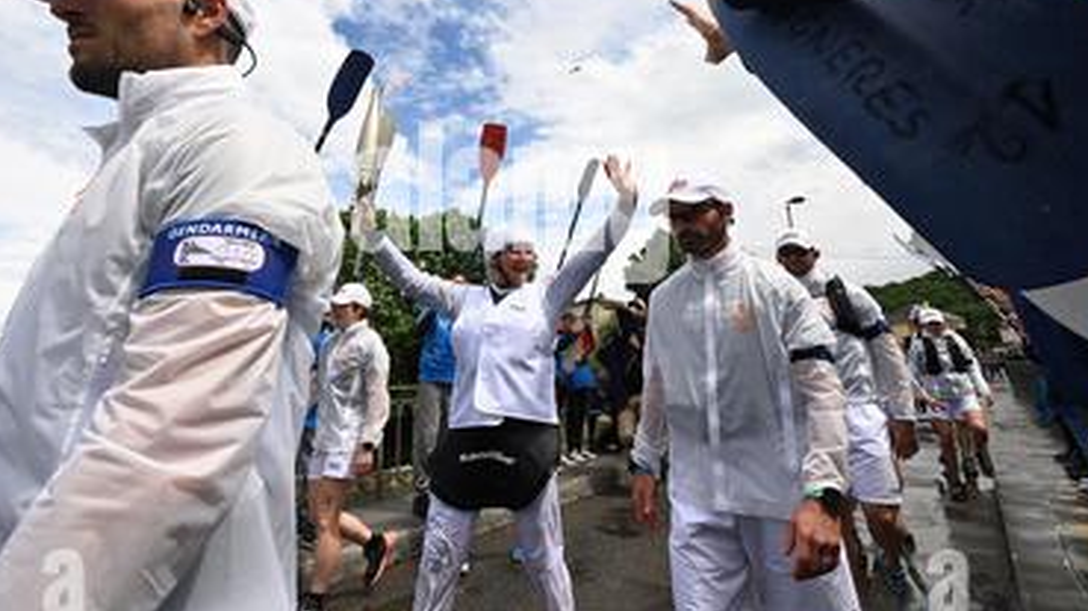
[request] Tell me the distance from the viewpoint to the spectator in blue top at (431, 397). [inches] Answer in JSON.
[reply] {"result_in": 172.3}
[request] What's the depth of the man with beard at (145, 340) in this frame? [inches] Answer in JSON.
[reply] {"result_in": 40.2}
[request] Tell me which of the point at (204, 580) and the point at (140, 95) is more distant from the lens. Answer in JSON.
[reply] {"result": "point at (140, 95)"}
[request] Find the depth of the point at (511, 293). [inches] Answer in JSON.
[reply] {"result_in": 114.7}
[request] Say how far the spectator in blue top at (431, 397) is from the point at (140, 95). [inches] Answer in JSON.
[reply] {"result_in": 129.5}
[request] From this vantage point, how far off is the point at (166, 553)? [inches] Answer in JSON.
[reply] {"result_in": 38.4}
